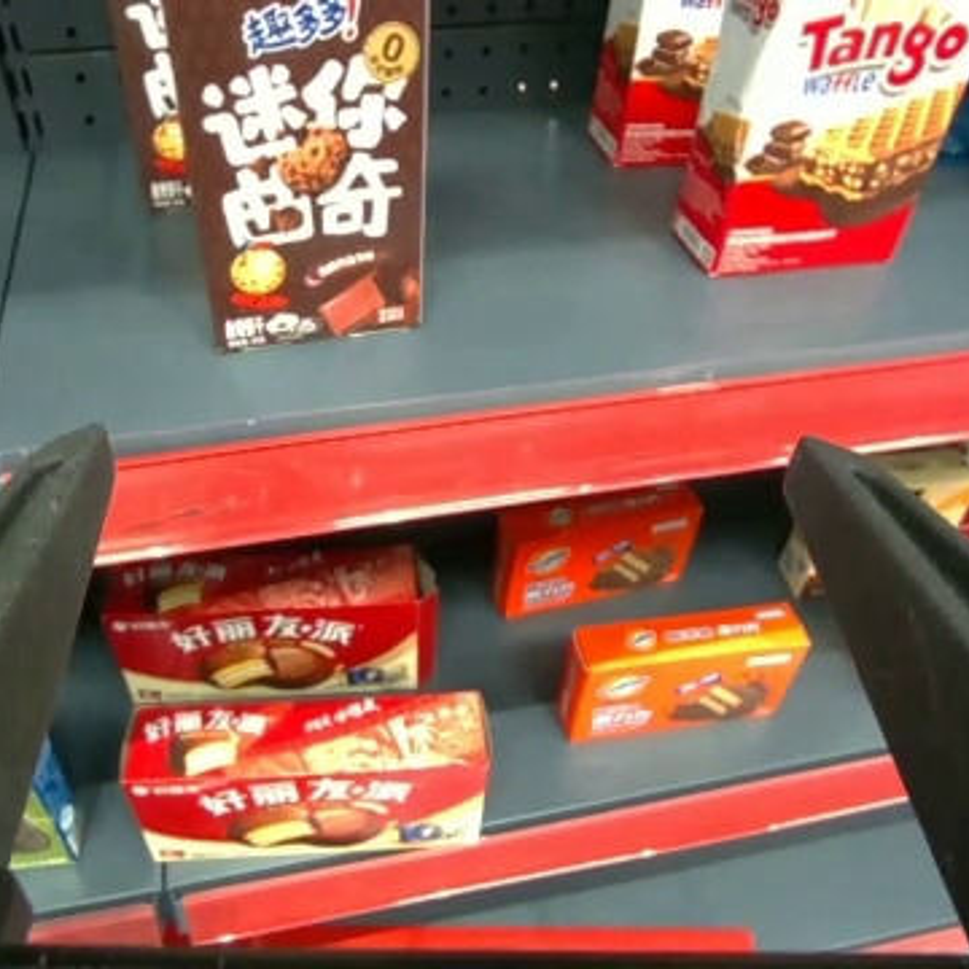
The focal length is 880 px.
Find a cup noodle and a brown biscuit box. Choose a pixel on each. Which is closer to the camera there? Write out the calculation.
Cup noodle: at (838, 79), depth: about 38.0 cm
Brown biscuit box: at (300, 68), depth: about 31.4 cm
Depths: 31.4 < 38.0
Answer: brown biscuit box
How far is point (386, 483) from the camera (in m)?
0.361
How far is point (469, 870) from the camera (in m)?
0.665
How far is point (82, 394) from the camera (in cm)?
35.6
